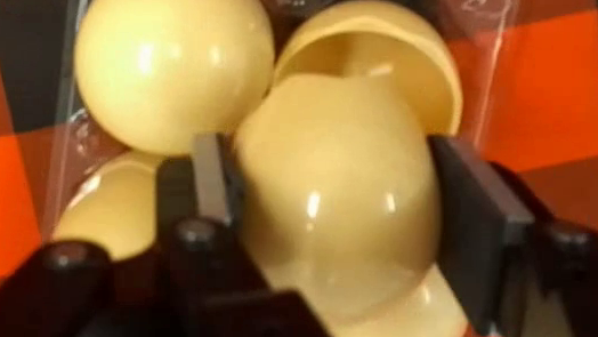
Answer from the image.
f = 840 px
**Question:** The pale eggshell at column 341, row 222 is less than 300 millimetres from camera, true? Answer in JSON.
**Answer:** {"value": true}

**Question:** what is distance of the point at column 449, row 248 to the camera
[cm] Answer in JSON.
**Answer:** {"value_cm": 16.4}

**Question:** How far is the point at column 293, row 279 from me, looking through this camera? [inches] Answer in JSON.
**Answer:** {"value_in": 6.0}

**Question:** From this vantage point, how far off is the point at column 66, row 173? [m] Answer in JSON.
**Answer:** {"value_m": 0.231}

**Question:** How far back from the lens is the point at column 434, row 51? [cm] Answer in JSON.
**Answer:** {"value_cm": 19.0}

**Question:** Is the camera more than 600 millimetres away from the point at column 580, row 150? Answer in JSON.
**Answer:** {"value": false}

